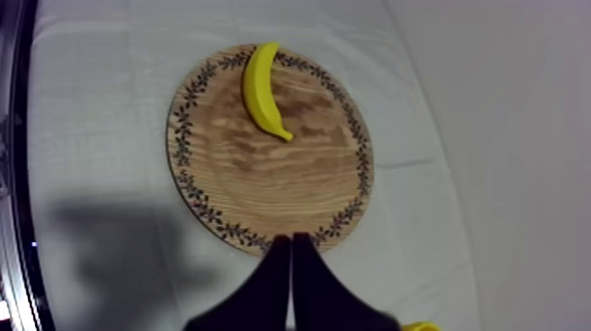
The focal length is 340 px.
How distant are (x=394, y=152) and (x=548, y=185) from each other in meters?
0.290

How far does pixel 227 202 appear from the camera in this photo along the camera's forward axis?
15.44 inches

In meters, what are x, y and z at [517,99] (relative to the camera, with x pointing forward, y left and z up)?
(0.516, -0.378, 0.119)

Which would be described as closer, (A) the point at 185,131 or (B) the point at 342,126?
(A) the point at 185,131

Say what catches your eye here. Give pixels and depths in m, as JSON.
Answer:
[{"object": "banana", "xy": [262, 91], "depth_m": 0.429}]

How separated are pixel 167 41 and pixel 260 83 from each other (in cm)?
14.3

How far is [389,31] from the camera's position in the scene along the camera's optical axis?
0.661 meters

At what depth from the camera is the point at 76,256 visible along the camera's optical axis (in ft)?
0.968

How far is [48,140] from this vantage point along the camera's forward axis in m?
0.306

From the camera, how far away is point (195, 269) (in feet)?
1.178

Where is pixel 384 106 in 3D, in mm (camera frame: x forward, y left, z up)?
(584, -140, 105)

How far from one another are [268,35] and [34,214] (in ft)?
1.344

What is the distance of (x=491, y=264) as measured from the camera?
22.78 inches

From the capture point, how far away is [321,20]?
0.570m

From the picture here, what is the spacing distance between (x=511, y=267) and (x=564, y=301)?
13.2 cm

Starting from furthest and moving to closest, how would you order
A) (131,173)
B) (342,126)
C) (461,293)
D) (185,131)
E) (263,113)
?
(461,293)
(342,126)
(263,113)
(185,131)
(131,173)

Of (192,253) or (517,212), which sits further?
(517,212)

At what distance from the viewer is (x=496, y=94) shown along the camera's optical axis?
54.7 cm
